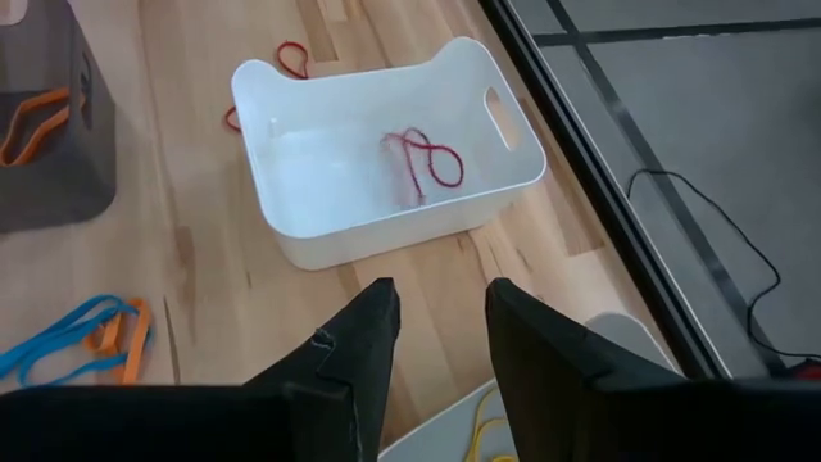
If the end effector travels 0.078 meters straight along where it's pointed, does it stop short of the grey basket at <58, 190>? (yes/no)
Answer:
Yes
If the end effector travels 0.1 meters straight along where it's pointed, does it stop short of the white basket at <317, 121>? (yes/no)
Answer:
Yes
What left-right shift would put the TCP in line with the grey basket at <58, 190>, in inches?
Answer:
It's 9.0 inches to the left.
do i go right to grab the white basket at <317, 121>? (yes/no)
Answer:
No
